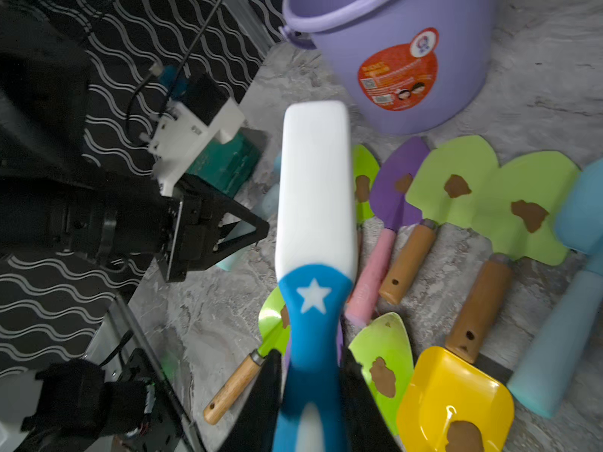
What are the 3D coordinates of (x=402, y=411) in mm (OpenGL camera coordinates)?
(86, -147, -214)

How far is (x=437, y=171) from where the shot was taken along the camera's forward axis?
27.7 cm

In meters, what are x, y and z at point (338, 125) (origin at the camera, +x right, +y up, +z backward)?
(0.015, 0.039, -0.103)

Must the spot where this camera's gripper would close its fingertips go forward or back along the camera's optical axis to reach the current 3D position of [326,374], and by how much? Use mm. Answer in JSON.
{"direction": "back", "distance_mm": 22}

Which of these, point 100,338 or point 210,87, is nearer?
point 210,87

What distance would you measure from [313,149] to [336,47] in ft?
0.59

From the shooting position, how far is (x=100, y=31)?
0.49 m

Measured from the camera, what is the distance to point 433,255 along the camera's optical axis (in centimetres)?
25.8

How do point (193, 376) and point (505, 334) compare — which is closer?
point (505, 334)

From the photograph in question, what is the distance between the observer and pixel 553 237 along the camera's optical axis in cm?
20.7

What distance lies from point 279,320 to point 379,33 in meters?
0.31

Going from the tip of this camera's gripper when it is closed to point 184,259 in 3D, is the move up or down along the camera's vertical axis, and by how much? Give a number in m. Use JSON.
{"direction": "up", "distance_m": 0.026}

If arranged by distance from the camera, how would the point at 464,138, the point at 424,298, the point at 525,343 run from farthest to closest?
1. the point at 464,138
2. the point at 424,298
3. the point at 525,343

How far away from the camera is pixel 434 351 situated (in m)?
0.21

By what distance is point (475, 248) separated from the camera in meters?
0.24

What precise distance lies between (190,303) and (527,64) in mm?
571

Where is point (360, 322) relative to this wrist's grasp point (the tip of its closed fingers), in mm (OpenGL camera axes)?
(49, -39, -151)

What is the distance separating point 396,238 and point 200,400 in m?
0.34

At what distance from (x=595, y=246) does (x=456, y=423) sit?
170mm

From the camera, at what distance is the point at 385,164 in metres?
0.31

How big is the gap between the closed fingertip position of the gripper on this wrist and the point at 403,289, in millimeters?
167

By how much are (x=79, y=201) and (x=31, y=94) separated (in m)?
0.07

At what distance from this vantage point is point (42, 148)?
0.13m

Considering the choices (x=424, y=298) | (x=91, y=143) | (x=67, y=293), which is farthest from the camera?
(x=67, y=293)

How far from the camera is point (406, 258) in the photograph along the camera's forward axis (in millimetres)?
247

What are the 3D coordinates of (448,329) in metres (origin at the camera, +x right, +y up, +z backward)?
(0.135, -0.088, -0.229)

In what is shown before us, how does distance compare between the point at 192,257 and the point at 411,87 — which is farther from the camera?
the point at 411,87
